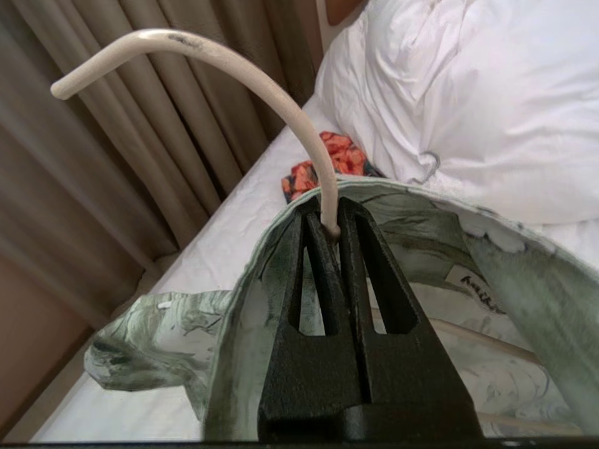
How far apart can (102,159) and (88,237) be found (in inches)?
13.77

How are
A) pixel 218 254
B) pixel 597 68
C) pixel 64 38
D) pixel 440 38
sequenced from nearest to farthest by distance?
1. pixel 597 68
2. pixel 440 38
3. pixel 218 254
4. pixel 64 38

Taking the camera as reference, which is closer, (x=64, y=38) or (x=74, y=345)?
(x=64, y=38)

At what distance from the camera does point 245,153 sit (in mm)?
2043

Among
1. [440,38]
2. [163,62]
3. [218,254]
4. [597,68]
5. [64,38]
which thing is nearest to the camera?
[597,68]

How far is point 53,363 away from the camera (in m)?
1.817

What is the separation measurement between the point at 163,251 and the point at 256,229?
1.090 metres

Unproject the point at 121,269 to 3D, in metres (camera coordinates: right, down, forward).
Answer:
(-0.848, 0.213, 1.920)

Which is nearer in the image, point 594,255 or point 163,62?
point 594,255

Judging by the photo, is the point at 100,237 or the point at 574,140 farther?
the point at 100,237

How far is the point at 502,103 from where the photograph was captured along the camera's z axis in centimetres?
81.1

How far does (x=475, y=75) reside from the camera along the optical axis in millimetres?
836

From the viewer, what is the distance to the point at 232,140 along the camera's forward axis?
6.406 ft

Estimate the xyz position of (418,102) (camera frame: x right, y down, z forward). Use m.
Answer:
(0.277, -0.283, 0.927)

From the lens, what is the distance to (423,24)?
0.909 meters

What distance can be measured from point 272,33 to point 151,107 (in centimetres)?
73.6

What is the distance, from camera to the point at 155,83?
160.7 centimetres

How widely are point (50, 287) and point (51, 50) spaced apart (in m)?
0.912

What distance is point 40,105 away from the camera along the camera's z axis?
1451mm

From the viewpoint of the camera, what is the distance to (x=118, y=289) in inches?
76.45

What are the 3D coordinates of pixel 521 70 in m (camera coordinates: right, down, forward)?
(0.446, -0.311, 0.798)

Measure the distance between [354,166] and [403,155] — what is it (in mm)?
162

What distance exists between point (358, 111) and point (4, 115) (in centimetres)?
118.7
